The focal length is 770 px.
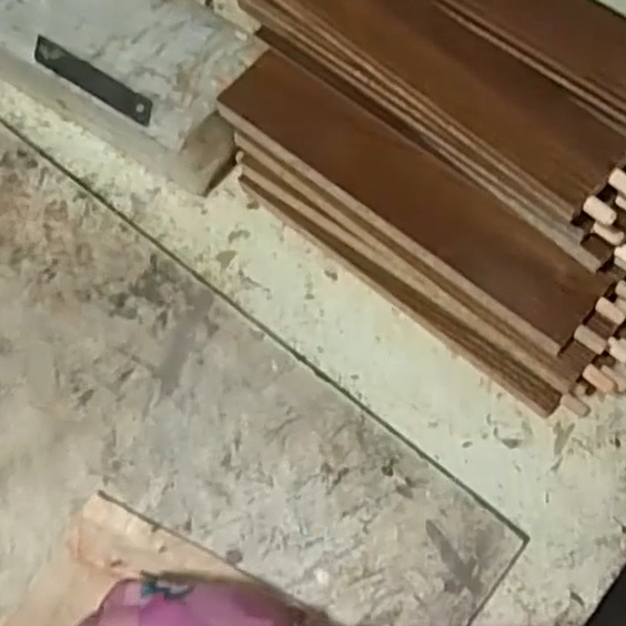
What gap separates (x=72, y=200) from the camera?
53.5 cm

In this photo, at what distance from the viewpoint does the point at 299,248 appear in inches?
20.66

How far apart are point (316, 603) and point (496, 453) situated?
135mm

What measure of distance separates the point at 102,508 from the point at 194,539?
57 millimetres

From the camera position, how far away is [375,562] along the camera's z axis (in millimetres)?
428

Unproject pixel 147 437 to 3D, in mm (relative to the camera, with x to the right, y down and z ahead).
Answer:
(-97, 74, 471)

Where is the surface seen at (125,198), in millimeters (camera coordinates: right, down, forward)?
(-128, -80, 552)

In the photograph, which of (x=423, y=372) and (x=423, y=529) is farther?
(x=423, y=372)

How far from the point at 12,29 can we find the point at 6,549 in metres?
0.33

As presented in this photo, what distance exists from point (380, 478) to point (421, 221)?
150mm

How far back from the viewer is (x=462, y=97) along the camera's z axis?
0.39 meters

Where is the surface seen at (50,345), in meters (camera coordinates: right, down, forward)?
(-0.161, 0.021, 0.497)

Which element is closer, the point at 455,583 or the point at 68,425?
the point at 455,583

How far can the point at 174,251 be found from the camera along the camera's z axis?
532mm

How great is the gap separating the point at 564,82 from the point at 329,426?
0.764 feet

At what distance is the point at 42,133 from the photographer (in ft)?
1.91

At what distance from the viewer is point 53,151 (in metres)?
0.57

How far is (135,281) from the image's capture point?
0.51m

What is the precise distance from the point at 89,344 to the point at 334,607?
0.22 metres

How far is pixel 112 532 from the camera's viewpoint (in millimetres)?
449
